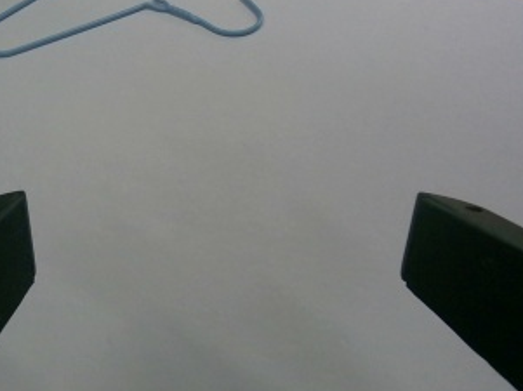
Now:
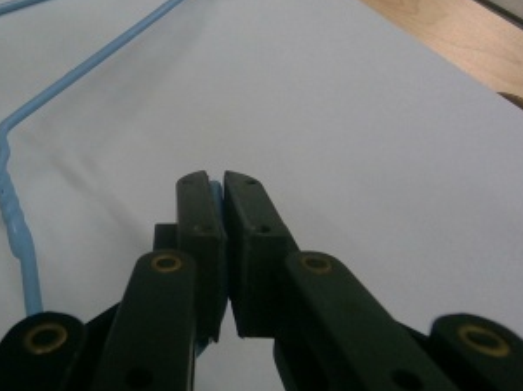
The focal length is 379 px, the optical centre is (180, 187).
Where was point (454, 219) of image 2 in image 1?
[355, 7]
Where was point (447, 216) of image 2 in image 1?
[351, 6]
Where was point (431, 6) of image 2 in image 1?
out of view
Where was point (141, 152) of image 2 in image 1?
[187, 3]
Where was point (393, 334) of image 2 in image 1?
on the gripper
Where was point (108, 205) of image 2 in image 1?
[175, 20]
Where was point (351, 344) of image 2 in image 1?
on the gripper
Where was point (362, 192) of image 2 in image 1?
[303, 3]
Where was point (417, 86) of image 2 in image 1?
out of view
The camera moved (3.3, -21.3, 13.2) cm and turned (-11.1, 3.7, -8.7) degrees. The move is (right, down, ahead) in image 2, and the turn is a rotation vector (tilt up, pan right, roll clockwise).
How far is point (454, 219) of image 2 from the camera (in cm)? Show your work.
Same point in image 1: (355, 7)
Lens distortion: small
Corrected for the turn = (355, 7) rotated by (11.1, -3.7, 8.7) degrees = (377, -55)
Disparity in y = -55 − 219 = -274 px
Pixels from centre = -55 − 187 = -242 px
Depth = (focal length × move down − pixels from centre × move ahead) / disparity = (379 × (-21.3) − (-242) × 13.2) / (-274) = (-8072.7 − (-3194.4)) / (-274) = -4878.3 / (-274) = 17.8 cm
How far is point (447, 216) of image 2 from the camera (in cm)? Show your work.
Same point in image 1: (351, 6)
Lens distortion: small
Corrected for the turn = (351, 6) rotated by (11.1, -3.7, 8.7) degrees = (373, -57)
Disparity in y = -57 − 216 = -273 px
Pixels from centre = -57 − 187 = -244 px
Depth = (focal length × move down − pixels from centre × move ahead) / disparity = (379 × (-21.3) − (-244) × 13.2) / (-273) = (-8072.7 − (-3220.8)) / (-273) = -4851.9 / (-273) = 17.8 cm
